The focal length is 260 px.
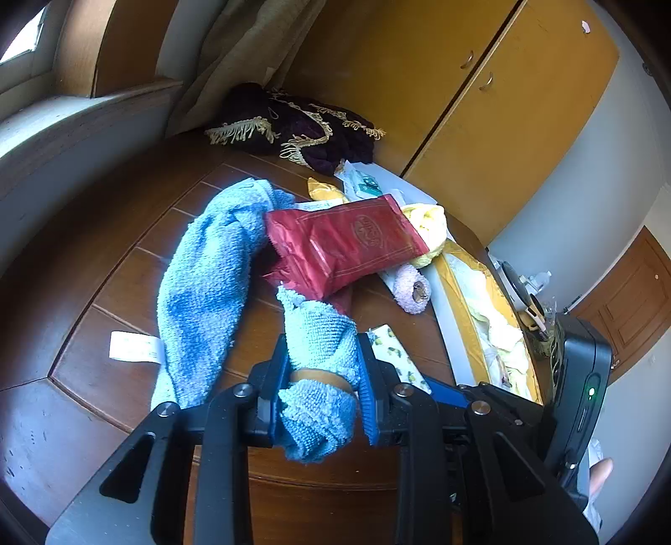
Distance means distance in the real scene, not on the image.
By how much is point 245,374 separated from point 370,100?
0.65 metres

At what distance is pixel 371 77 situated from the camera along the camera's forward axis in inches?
19.27

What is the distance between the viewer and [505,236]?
141.8 centimetres

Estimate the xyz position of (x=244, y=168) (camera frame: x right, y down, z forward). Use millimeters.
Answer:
(-109, -148, 328)

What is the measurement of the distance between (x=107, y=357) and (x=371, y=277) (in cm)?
26.0

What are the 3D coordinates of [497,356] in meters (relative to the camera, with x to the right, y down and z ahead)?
(0.208, 0.097, 0.244)

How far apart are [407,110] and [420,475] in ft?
2.32

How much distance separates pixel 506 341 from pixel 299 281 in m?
0.29

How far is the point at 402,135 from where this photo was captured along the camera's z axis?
0.59 m

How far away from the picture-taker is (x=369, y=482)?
13.4cm

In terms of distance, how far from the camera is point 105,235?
16.1cm

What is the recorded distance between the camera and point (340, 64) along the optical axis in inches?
18.60

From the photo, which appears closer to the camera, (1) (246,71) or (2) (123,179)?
(2) (123,179)

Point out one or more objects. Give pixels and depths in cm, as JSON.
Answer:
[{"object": "large blue towel", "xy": [206, 289], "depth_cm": 15.3}, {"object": "dark fringed cloth", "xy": [293, 126], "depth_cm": 39.9}, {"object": "small light-blue rolled cloth", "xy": [321, 339], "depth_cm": 10.3}, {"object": "wooden table", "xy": [105, 235], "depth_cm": 16.1}, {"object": "pack", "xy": [391, 347], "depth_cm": 19.2}]

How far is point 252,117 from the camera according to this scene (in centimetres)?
32.7

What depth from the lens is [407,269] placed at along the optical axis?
0.885 ft

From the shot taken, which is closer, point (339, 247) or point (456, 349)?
point (339, 247)

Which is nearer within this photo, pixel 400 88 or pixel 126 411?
pixel 126 411
